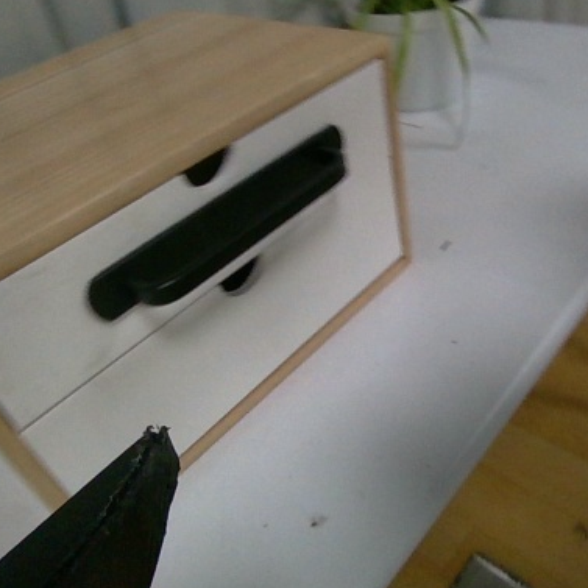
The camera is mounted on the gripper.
Input: Can you confirm the drawer at pixel (38, 328) lies to the right of the end effector?
Output: Nope.
Input: What distance along the pointing axis separates the jaws from the drawer at pixel (38, 328)? Roughly is fine.
Output: Approximately 18 cm.
